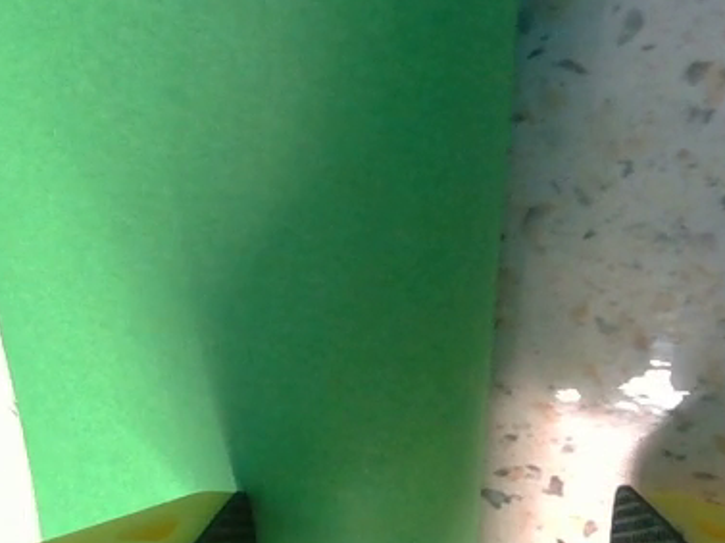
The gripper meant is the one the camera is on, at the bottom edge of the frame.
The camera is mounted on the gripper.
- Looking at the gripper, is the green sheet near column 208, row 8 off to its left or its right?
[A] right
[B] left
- B
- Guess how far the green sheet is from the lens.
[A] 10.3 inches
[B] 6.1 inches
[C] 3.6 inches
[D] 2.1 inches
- C
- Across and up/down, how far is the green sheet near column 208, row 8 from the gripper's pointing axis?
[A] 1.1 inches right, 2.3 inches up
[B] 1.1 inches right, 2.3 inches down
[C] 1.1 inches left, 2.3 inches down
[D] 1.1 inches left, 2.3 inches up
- D
